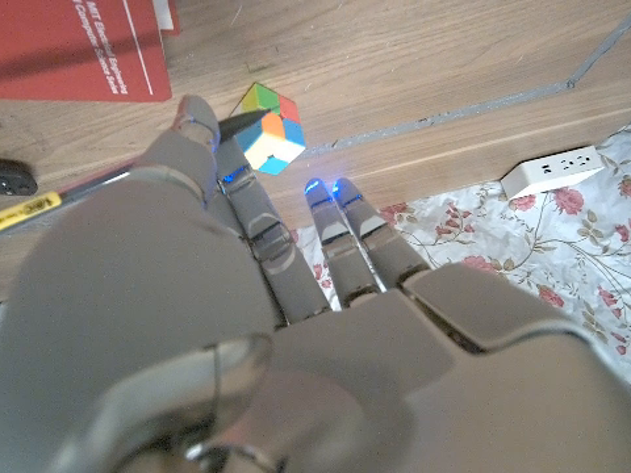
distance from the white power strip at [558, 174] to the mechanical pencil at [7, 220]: 0.712 metres.
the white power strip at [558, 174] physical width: 0.059 metres.
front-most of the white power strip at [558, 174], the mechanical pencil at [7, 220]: The mechanical pencil.
